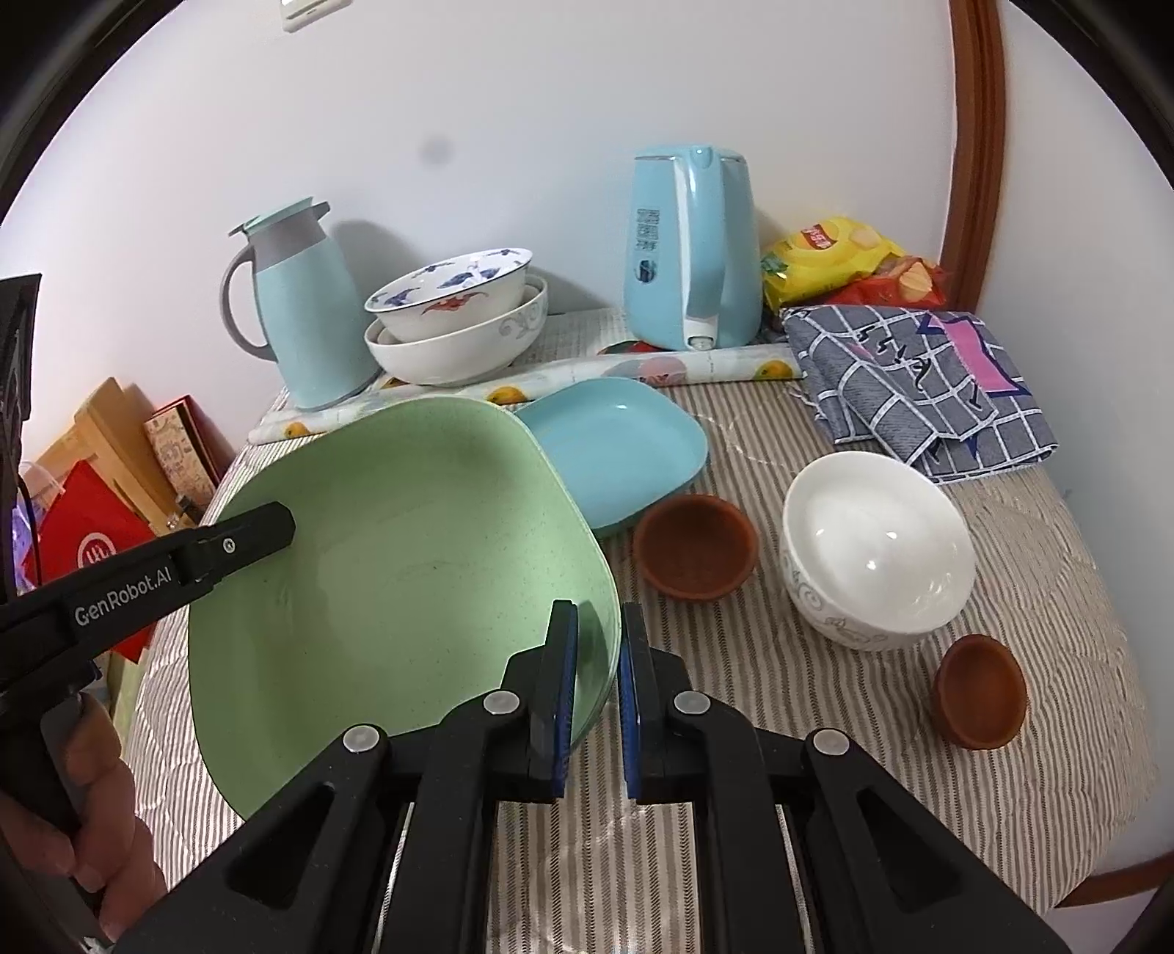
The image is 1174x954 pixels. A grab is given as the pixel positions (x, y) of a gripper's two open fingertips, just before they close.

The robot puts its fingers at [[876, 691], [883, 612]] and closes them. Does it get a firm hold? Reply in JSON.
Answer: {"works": true}

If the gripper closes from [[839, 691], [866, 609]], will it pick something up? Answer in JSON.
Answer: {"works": true}

